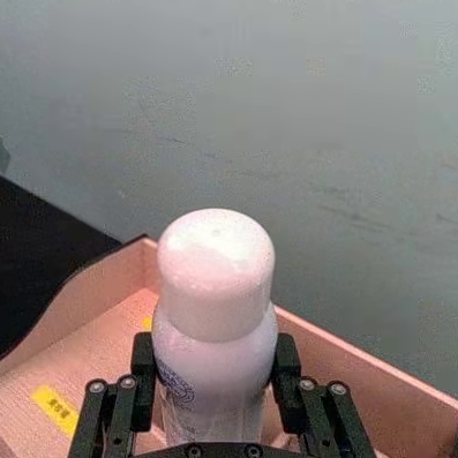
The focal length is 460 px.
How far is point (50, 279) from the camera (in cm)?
58.0
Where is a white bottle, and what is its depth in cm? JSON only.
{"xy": [215, 327], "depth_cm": 12.5}
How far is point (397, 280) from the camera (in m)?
0.40
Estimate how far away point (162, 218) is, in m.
0.58
